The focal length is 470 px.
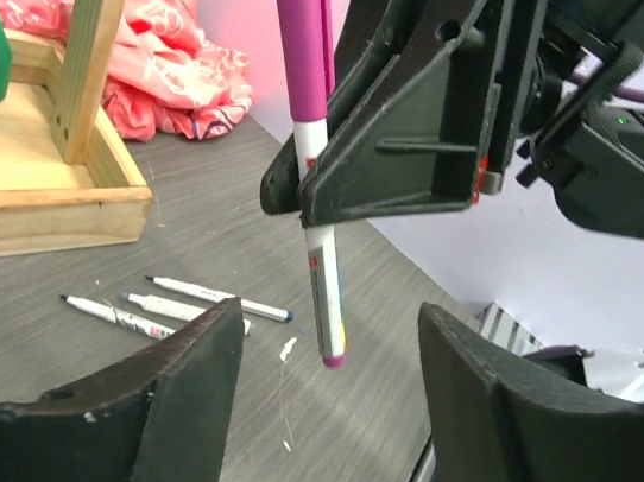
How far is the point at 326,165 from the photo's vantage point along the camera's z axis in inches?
5.49

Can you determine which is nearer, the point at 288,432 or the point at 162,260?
the point at 288,432

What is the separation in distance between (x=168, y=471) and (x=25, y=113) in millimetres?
479

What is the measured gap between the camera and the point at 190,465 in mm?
90

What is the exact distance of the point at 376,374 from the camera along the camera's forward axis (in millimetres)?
449

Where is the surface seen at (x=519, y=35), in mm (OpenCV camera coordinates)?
(75, -78, 175)

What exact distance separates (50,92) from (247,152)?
0.228m

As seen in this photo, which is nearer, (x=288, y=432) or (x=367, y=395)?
(x=288, y=432)

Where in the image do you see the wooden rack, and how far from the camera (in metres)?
(51, 221), 0.343 metres

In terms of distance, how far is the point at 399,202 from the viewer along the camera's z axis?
0.559 ft

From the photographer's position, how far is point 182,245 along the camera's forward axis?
0.442m

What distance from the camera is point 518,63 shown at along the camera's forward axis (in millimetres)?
177

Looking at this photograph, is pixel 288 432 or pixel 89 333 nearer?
pixel 89 333

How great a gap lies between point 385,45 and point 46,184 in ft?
1.139

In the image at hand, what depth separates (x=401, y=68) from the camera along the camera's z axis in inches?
6.09

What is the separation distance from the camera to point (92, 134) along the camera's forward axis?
42.2cm

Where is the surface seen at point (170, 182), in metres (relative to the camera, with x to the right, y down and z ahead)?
(-0.160, -0.062, 0.499)

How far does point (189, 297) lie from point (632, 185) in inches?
12.98
